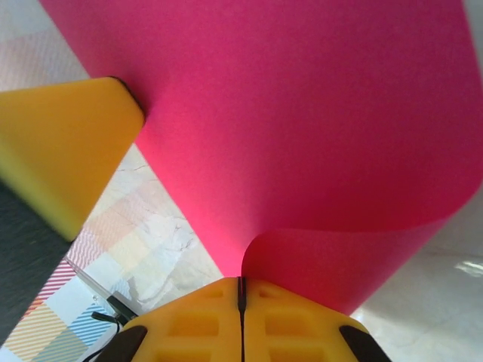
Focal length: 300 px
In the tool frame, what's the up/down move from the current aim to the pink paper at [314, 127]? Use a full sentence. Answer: From the hand camera's perspective, the pink paper is offset from the gripper centerline by 57 millimetres up.
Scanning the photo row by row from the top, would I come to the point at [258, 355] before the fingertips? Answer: No.
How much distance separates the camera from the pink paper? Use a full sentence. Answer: From where the picture was taken, the pink paper is about 57 millimetres away.
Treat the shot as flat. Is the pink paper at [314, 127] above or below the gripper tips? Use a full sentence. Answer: In the shot, the pink paper at [314, 127] is above the gripper tips.
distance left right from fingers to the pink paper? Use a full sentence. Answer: Laterally, the pink paper lies away from the gripper tips by 13 millimetres right.
